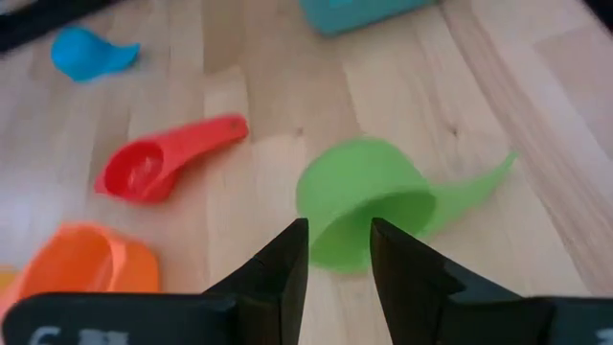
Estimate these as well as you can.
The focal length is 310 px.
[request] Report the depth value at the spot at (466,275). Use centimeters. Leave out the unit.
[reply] 6.6
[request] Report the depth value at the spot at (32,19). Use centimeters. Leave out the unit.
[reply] 47.6
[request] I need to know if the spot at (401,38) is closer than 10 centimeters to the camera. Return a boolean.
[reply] false
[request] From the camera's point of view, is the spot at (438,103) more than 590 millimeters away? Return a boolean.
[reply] false
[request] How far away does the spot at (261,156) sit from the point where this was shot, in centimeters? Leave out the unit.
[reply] 26.8
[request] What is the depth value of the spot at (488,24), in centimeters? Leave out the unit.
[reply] 25.2
